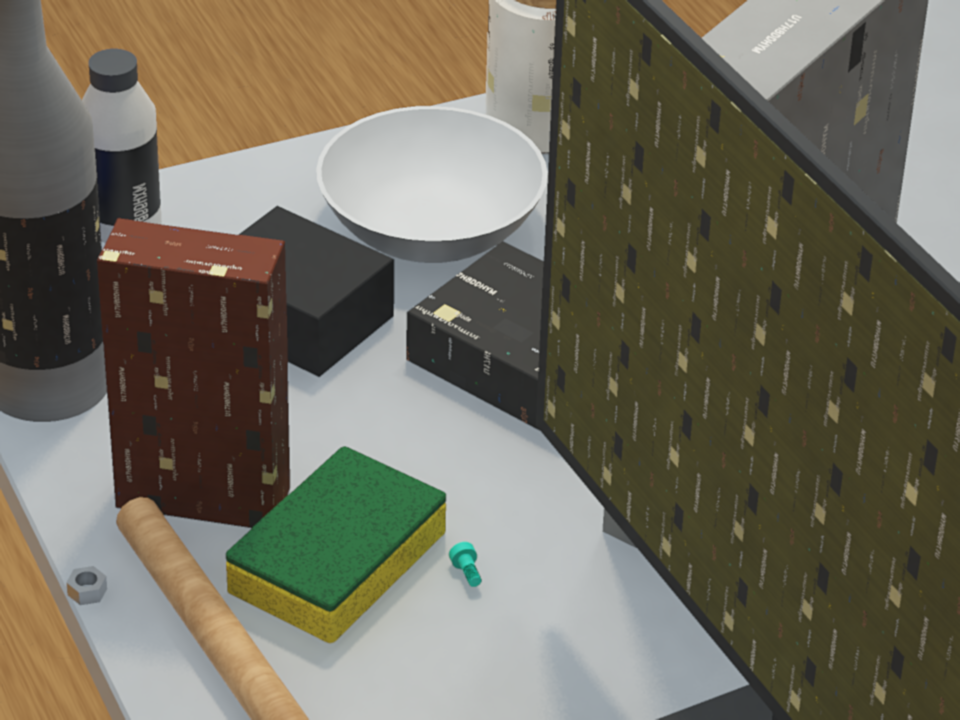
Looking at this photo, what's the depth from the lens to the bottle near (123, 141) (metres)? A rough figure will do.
1.8 metres.
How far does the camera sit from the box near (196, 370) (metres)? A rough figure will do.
1.6 metres.
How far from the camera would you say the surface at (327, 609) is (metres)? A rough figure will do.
1.6 metres.
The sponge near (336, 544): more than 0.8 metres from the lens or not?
Yes.
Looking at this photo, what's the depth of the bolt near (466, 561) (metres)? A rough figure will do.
1.6 metres.
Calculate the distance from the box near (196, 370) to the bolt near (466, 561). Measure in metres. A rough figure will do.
0.2 metres.
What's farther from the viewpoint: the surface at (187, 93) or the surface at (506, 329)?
The surface at (187, 93).
